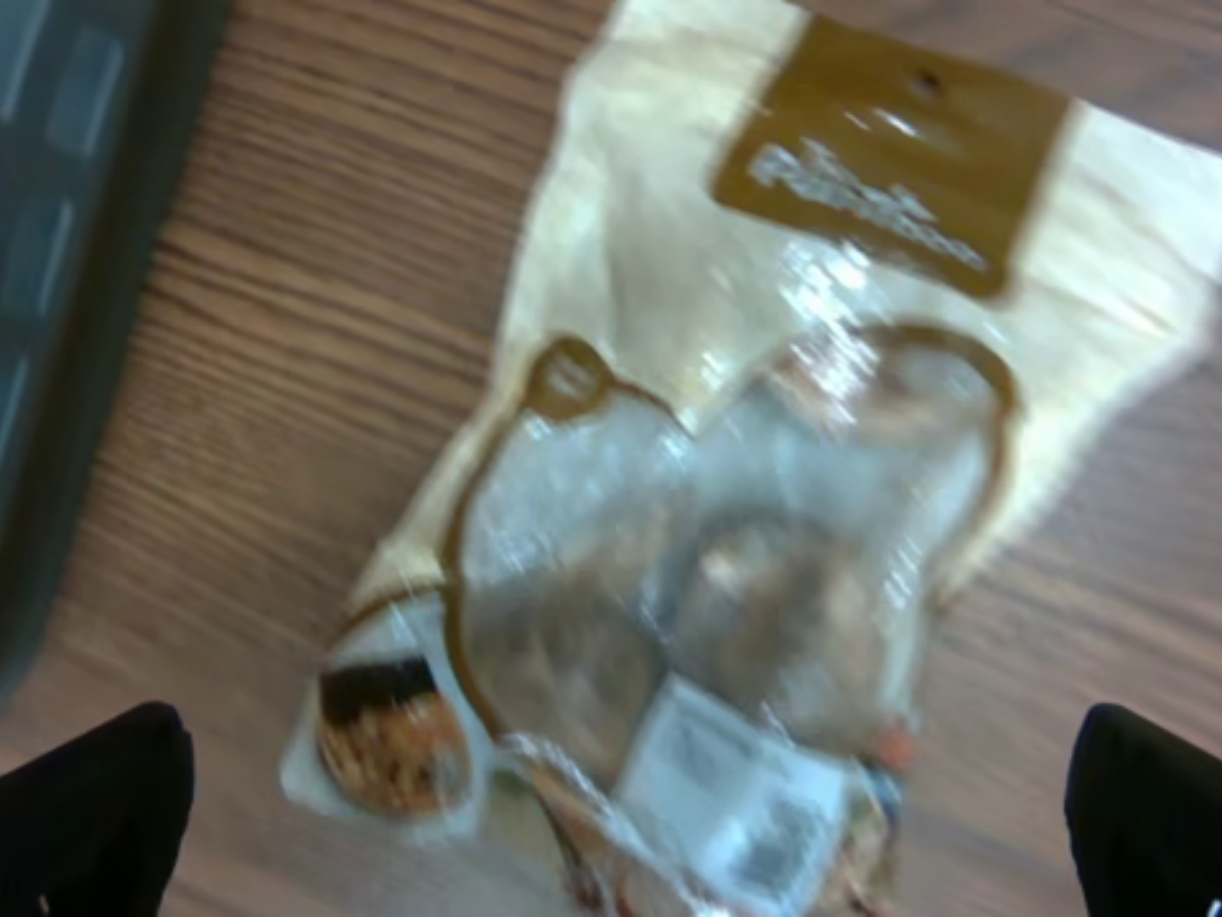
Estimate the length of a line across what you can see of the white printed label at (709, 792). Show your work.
Physical size ≈ 4.9 cm
Edge pixels: (633, 754), (832, 855)
Size in the image = sqrt((832 - 633)^2 + (855 - 754)^2) = 223 px
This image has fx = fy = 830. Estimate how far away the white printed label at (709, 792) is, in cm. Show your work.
Depth = focal length * physical size / size in the image = 830 * 4.9 / 223 = 18.2 cm
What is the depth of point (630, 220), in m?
0.21
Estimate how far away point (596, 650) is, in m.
0.20
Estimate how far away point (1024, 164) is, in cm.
20.0
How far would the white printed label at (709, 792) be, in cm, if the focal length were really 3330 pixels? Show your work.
Depth = focal length * physical size / size in the image = 3330 * 4.9 / 223 = 73.2 cm
